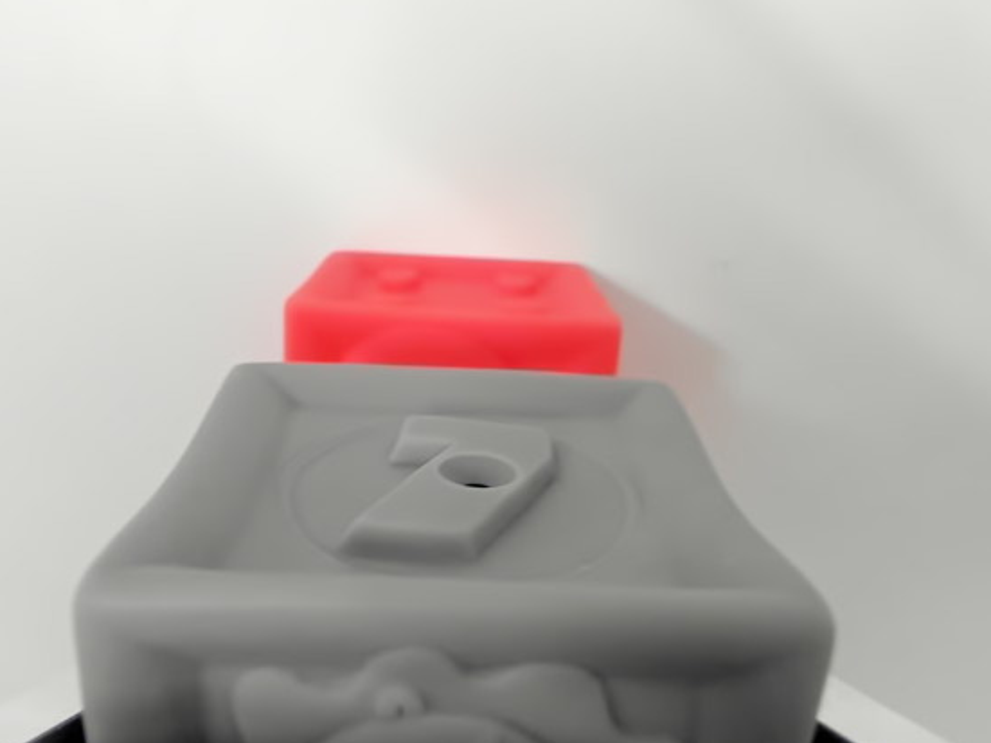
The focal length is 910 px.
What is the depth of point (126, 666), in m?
0.070
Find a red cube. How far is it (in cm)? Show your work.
Pixel: (392, 310)
Edge pixels: (286, 304), (617, 318)
Span in the image = sqrt((617 - 286)^2 + (318 - 304)^2) = 331 px
Real span ≈ 5.2 cm
Depth = focal length * real span / span in the image = 910 * 5.2 / 331 = 14.3 cm
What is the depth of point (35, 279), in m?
0.191
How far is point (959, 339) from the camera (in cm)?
19.7
